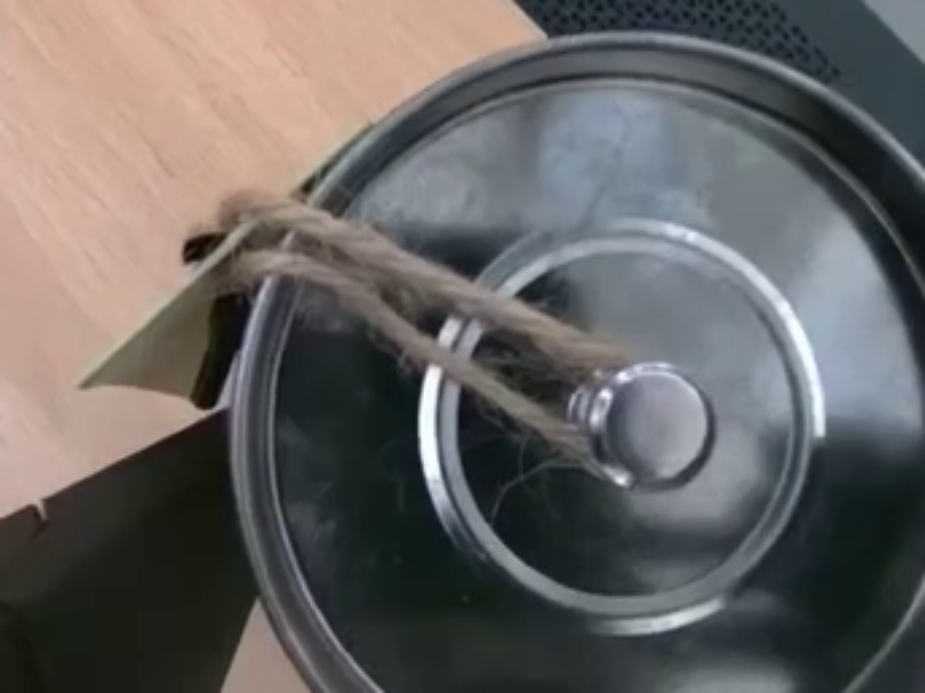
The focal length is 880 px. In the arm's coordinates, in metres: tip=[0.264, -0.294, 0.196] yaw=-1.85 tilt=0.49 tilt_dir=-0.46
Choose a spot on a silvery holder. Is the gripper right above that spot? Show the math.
Silvery holder: pixel (621, 397)
Spot straight below the gripper: (604, 429)
Offset right in the image ≈ -0.004 m
Offset up in the image ≈ 0.004 m
Image right, in the arm's axes = (cos(yaw), sin(yaw)) = (cos(-1.85), sin(-1.85)) = (-0.276, -0.961)
Image up, in the arm's axes = (-sin(yaw), cos(yaw)) = (0.961, -0.276)
Move = offset right × image right + offset up × image up = -0.004 × (-0.276, -0.961) + 0.004 × (0.961, -0.276) = (0.005, 0.003) m
Target = tip + move = (0.264, -0.294) + (0.005, 0.003) = (0.269, -0.291) m
Distance to move = √(0.005² + 0.003²) = 0.006 m
Lined up (within 0.02 m)? 0.006 < 0.02, so yes
